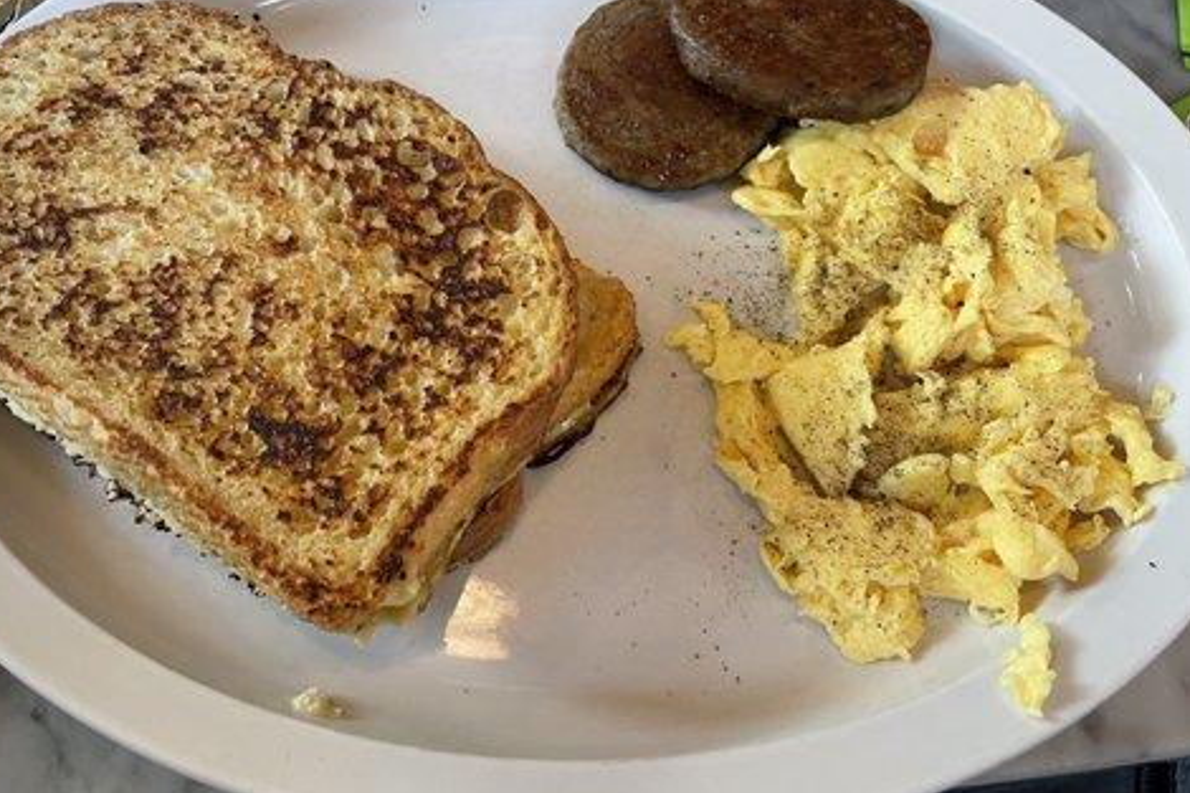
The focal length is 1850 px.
How far away from the viewer does the browned sausage patty near (798, 39) sit? Use mm. Roughly is fine. Reply in plain English. -> 470 millimetres.
How far away from the viewer does the scrambled egg near (927, 373) sit? Use mm. Roughly is fine. Reply in plain English. -> 438 millimetres.
How far away from the viewer does the point at (945, 279) sit? Use mm. Roughly is fine. Reply in plain English. -> 446 millimetres.
How far away from the viewer does the point at (712, 548) sit? Use mm. Roughly is fine. Reply in plain English. -> 434 millimetres.
How far away from the viewer does the point at (132, 411) sit? Use mm. Roughly is fine. Reply in plain English. -> 415 millimetres.
How far away from the viewer does the point at (955, 72) sit? Use mm. Roughly is fine. Reply in plain English. -> 491 millimetres.
